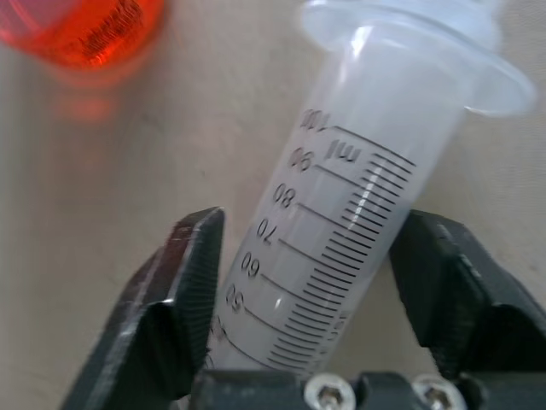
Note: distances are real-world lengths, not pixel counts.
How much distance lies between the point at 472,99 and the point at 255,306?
2.95 inches

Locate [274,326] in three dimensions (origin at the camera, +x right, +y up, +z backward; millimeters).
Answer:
(1, -30, -82)

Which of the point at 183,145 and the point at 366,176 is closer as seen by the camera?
the point at 366,176

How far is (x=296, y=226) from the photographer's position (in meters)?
0.079

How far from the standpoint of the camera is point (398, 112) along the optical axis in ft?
0.247

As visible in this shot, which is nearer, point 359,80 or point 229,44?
point 359,80

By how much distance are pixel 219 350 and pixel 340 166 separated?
0.055m

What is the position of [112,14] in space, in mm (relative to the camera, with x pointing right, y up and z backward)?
(-48, 58, -100)

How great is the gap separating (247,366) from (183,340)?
1.06 inches

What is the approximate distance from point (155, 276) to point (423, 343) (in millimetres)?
59

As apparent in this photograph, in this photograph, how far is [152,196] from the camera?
111 millimetres

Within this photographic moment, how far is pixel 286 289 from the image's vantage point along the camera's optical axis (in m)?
0.080

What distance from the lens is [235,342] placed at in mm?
84

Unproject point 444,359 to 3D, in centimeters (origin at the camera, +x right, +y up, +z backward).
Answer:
(3.6, -3.2, -6.8)

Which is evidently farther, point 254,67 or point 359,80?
point 254,67

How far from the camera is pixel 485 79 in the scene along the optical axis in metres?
0.081

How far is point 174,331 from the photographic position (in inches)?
2.42

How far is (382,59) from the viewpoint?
7.6 cm

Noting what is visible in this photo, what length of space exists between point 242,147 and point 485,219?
0.075 metres

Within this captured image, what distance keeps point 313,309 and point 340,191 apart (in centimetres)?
2.9

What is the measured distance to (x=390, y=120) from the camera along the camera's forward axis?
2.98 inches
